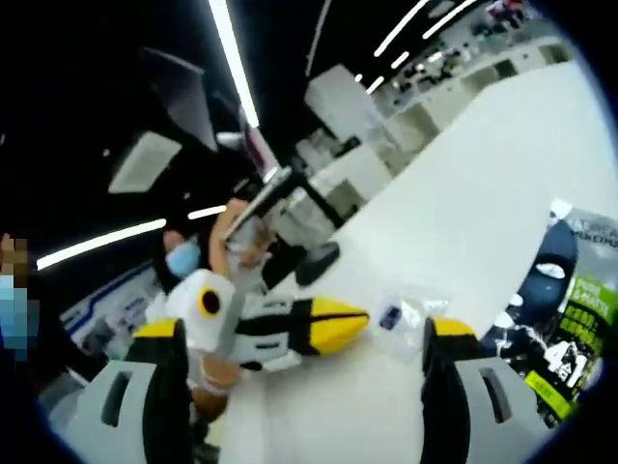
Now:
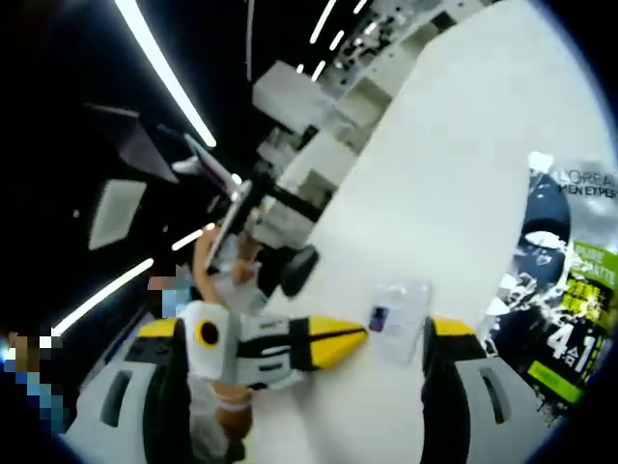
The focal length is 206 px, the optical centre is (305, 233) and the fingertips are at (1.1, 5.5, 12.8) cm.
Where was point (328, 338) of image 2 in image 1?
[330, 320]
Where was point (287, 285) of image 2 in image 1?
[301, 274]
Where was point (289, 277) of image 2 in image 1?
[305, 268]
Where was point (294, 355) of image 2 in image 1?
[293, 335]
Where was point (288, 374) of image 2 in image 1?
[284, 354]
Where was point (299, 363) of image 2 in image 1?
[297, 344]
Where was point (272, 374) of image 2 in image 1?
[268, 352]
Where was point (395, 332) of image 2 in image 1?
[404, 332]
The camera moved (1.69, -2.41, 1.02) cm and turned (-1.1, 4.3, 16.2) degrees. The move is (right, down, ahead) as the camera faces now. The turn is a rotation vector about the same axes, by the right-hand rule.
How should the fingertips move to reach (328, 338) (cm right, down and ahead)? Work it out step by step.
Same point in image 1: (330, 320)
Lens distortion: too large to triangulate
Depth by eye ~ 16.1 cm
Right of the camera ~ 2.0 cm
Down from the camera ~ 9.2 cm
From the fingertips = (right, down, depth) - fingertips = (2.0, 9.2, 16.1) - (1.1, 5.5, 12.8) = (0.9, 3.7, 3.3) cm
Would closing now pinch that exact spot? no
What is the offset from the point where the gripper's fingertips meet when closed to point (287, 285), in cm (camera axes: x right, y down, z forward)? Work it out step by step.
Same point in image 1: (301, 274)
Lens distortion: too large to triangulate
Depth by eye ~ 34.4 cm
Right of the camera ~ -3.2 cm
Down from the camera ~ 9.0 cm
From the fingertips = (right, down, depth) - fingertips = (-3.2, 9.0, 34.4) - (1.1, 5.5, 12.8) = (-4.3, 3.5, 21.6) cm
Would closing now pinch that exact spot? no
